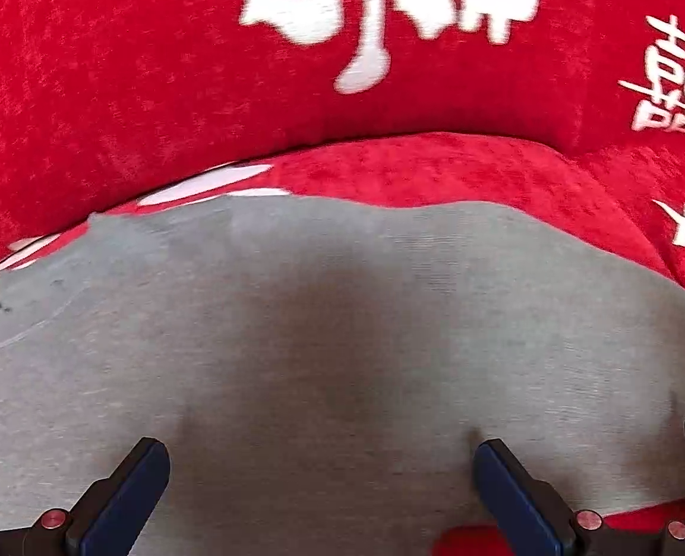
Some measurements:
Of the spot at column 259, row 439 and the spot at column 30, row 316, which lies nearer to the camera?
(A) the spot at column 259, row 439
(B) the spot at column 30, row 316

A

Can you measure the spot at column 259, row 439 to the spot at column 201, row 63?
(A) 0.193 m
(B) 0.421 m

A

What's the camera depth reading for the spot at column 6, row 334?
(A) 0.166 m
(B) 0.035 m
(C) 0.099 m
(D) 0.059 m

A

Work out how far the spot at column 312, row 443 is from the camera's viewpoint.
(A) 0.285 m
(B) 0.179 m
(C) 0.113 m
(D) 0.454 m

C

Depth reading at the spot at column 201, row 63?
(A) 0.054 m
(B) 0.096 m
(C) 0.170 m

C

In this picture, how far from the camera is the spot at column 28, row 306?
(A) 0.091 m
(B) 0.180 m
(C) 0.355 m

B

